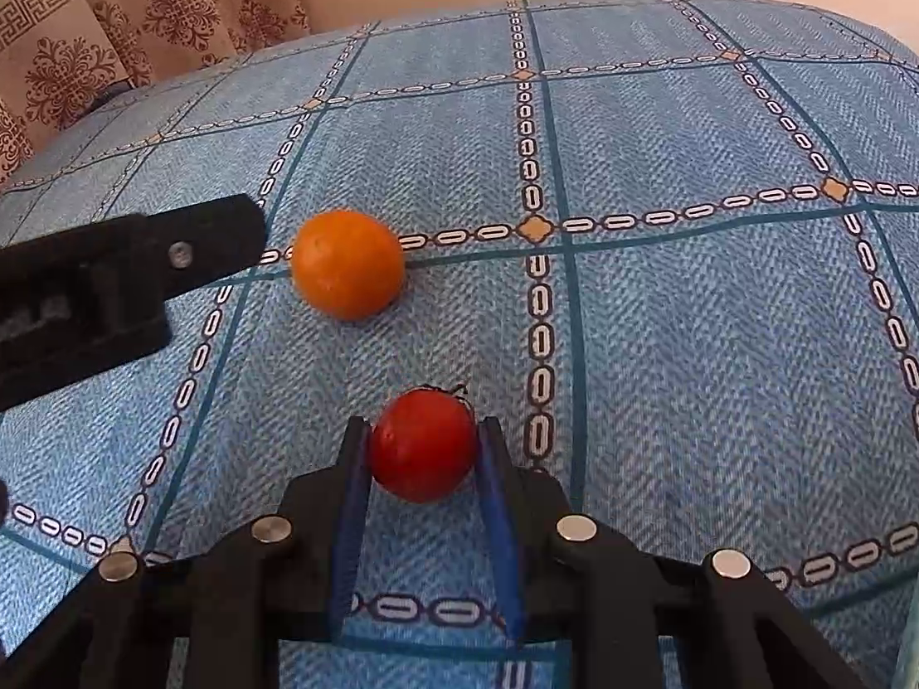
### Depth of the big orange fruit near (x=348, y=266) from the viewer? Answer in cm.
around 16.2 cm

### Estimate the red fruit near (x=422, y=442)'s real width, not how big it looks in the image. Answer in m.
around 0.023 m

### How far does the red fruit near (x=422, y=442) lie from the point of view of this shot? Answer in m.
around 0.109 m

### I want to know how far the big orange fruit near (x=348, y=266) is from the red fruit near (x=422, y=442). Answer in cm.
around 7.2 cm

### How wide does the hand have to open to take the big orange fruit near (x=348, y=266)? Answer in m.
around 0.040 m

